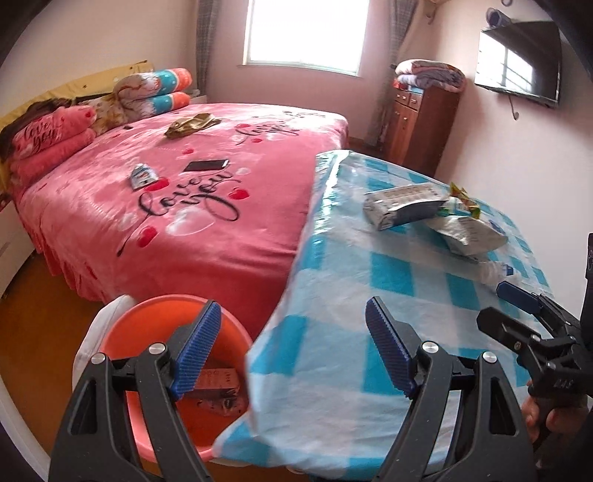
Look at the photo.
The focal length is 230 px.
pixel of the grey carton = (403, 204)
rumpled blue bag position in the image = no rumpled blue bag in this image
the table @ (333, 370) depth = 16 cm
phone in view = yes
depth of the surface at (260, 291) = 35 cm
